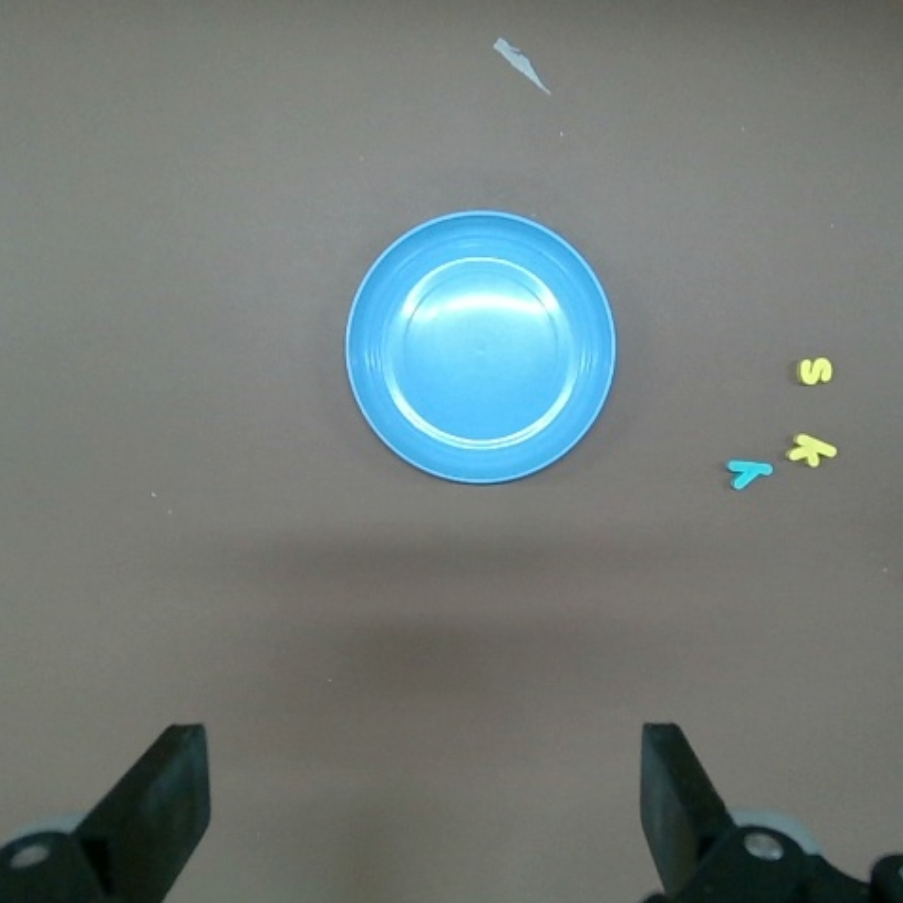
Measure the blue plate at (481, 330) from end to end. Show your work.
True span ≈ 19.6 cm
Edges: (480, 212), (480, 481)
Span in pixels = 481 − 212 = 269 px
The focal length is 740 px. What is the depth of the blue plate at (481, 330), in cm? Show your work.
Depth = focal length × true span ÷ span in pixels = 740 × 19.6 ÷ 269 = 53.9 cm
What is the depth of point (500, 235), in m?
0.536
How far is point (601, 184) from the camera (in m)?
0.550
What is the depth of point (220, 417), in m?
0.565
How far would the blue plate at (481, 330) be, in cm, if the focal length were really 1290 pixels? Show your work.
Depth = focal length × true span ÷ span in pixels = 1290 × 19.6 ÷ 269 = 94.0 cm
